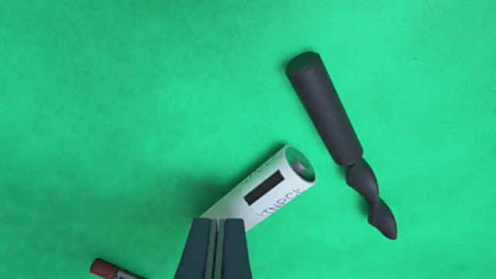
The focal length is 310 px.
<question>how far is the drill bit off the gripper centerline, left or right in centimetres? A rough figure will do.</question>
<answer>right 4</answer>
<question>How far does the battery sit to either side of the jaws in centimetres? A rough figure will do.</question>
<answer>right 2</answer>
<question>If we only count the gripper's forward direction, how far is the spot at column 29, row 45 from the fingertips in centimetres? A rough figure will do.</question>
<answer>3</answer>
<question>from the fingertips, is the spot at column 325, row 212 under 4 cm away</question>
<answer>no</answer>
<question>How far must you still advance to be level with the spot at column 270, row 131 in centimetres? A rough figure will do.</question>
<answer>3</answer>
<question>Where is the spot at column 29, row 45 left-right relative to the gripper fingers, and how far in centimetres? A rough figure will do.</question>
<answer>left 6</answer>
